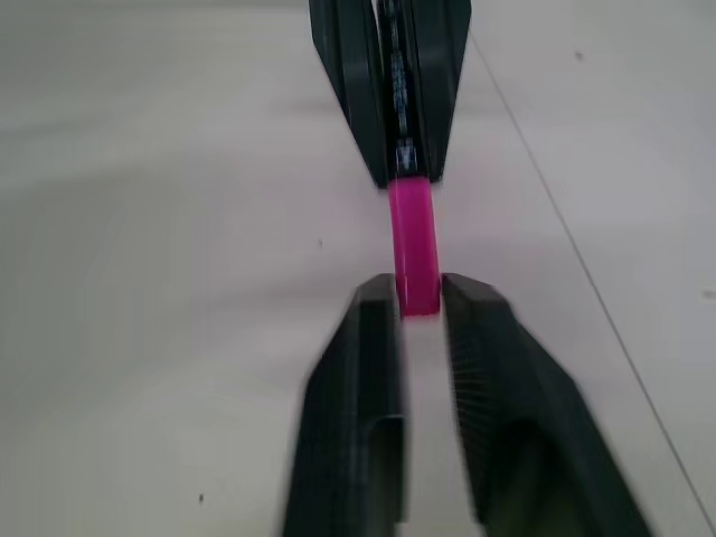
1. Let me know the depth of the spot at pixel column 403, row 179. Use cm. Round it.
10 centimetres
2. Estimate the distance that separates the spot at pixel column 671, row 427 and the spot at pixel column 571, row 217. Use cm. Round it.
12 centimetres
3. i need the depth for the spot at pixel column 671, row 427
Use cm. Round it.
21 centimetres
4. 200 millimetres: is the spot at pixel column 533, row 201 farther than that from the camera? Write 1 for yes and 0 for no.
1
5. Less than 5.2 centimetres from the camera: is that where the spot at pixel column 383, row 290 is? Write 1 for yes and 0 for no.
0
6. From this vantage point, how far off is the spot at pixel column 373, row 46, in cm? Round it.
11 centimetres
